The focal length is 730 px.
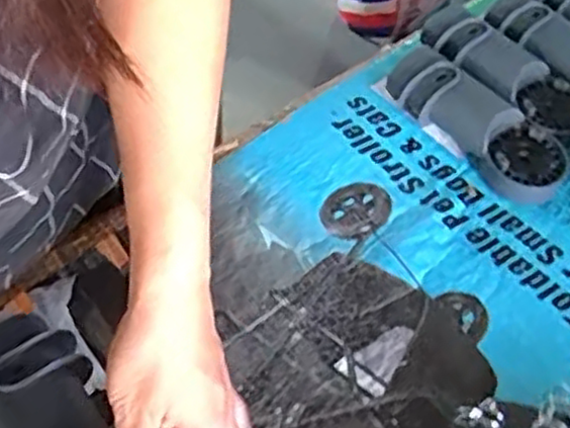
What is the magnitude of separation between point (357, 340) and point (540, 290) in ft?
0.466

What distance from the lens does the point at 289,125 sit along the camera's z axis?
0.612 meters

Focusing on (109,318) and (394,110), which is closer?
(109,318)

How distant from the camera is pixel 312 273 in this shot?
0.539 metres

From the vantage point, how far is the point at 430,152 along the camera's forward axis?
1.991ft

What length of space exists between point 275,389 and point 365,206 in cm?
16.1

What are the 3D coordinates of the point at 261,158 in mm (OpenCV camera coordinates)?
(-19, -46, 593)

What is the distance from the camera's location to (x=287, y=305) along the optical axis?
523 millimetres

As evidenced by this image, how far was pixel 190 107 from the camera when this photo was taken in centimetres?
36.4

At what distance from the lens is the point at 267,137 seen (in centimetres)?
60.4

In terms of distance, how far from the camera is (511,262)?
0.547m

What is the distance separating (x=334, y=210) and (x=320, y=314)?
3.48 inches

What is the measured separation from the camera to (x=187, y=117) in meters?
0.363

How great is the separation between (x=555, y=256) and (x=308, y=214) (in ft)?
0.622

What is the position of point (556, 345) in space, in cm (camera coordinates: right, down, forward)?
(18.6, 9.0, 50.4)

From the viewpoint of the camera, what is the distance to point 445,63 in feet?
2.010

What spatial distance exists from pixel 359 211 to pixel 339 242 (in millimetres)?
32

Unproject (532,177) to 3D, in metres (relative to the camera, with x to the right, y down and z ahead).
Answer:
(0.194, -0.029, 0.568)

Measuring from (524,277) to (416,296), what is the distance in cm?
8.4

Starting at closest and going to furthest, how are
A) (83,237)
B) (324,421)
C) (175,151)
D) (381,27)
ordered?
(175,151) → (324,421) → (83,237) → (381,27)

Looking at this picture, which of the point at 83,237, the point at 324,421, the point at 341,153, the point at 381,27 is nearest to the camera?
the point at 324,421

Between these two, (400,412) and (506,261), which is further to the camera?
(506,261)
